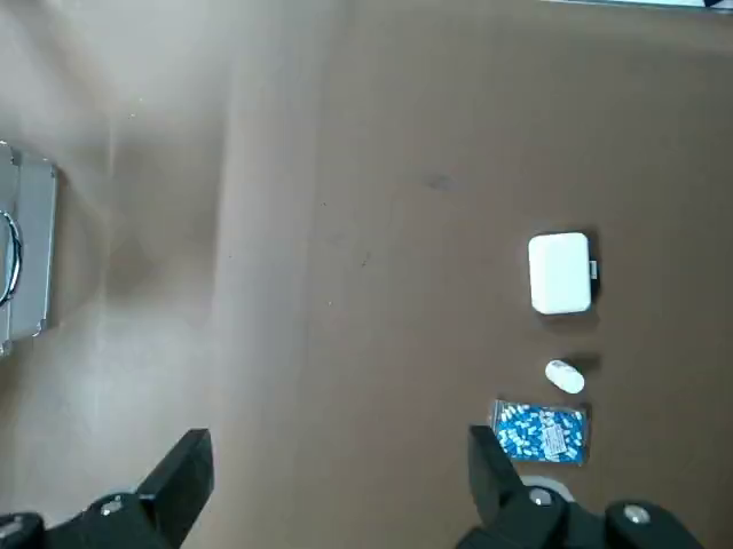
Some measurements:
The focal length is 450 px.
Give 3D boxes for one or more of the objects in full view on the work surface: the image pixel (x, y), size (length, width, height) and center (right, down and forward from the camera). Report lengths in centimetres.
- white plastic box: [559, 263]; [10.9, 7.6, 3.6]; [26.6, -0.2, 61.6] cm
- white round object: [560, 373]; [3.5, 3.4, 5.7]; [27.3, 14.0, 61.4] cm

